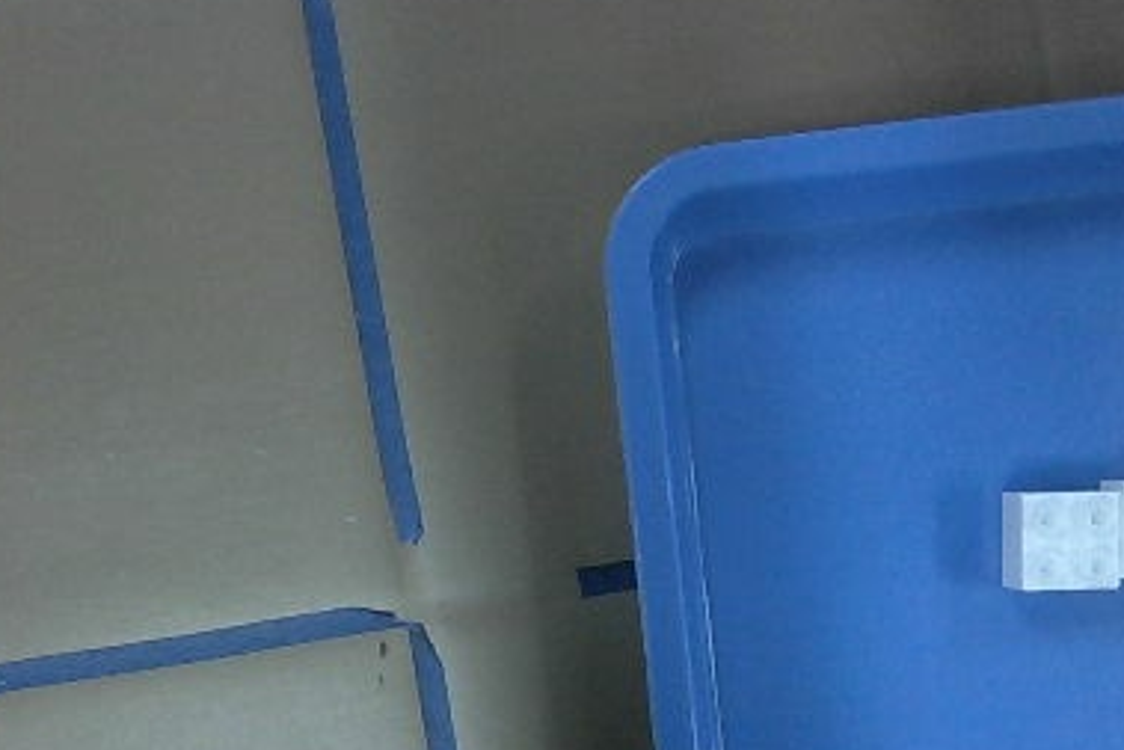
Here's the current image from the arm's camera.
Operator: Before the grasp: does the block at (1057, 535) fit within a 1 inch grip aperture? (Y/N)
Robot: N.
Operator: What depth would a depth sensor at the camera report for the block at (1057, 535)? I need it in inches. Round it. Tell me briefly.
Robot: It's 18 inches away.
